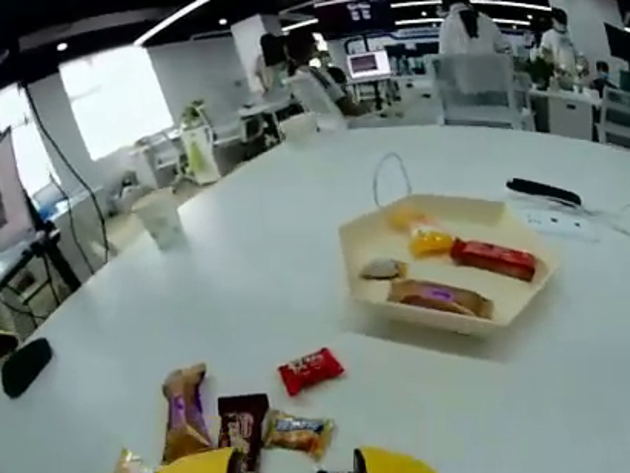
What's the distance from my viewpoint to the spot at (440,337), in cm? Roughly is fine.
Approximately 22 centimetres.
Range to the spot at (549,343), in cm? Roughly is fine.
Around 19 centimetres.
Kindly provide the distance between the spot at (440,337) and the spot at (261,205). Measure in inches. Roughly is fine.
Straight line: 15 inches.
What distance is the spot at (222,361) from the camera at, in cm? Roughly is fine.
The camera is 24 centimetres from the spot at (222,361).
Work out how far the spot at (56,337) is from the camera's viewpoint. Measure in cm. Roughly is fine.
The depth is 34 centimetres.
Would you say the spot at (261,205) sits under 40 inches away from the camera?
yes
